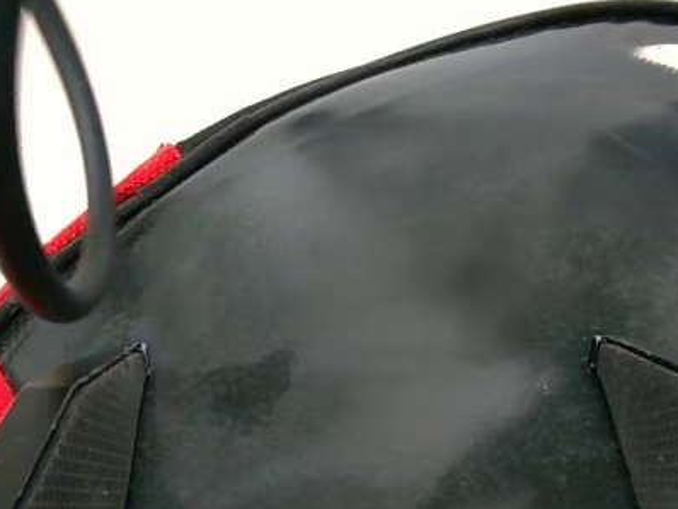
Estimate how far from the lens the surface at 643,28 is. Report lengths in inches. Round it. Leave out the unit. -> 6
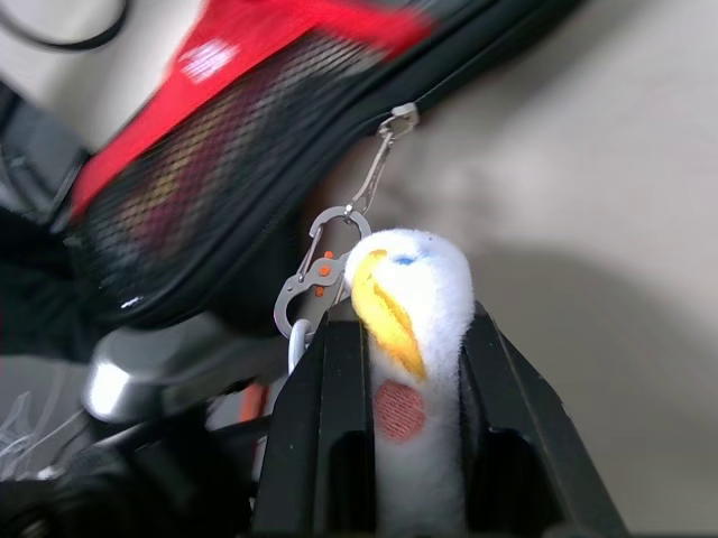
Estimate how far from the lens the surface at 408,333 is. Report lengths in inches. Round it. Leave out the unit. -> 3
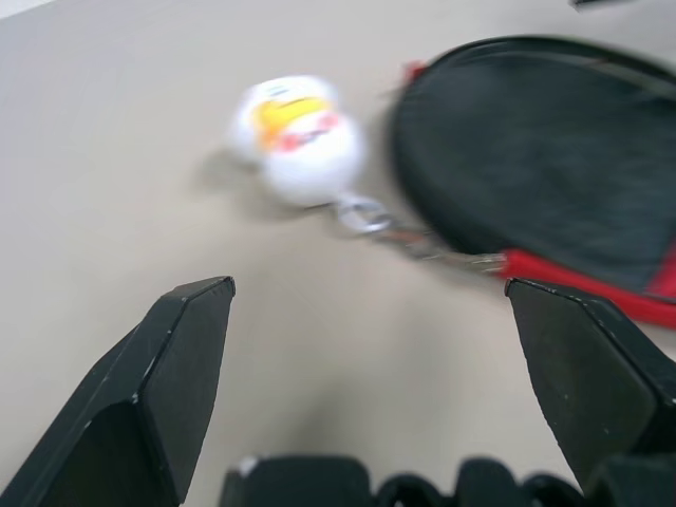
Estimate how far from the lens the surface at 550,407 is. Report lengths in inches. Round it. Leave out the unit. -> 3
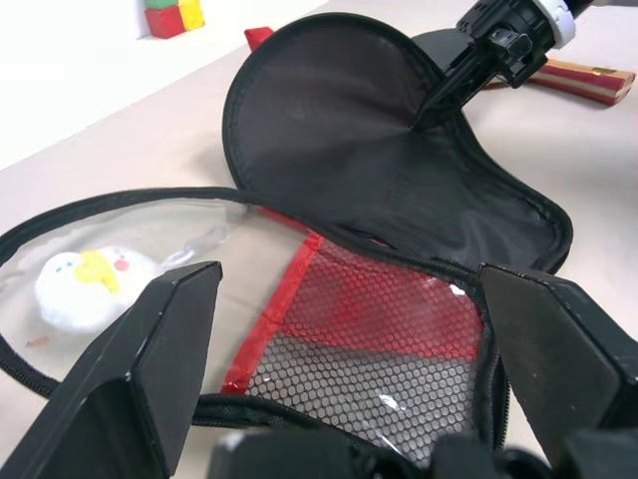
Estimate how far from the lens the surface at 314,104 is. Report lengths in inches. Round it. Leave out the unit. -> 12
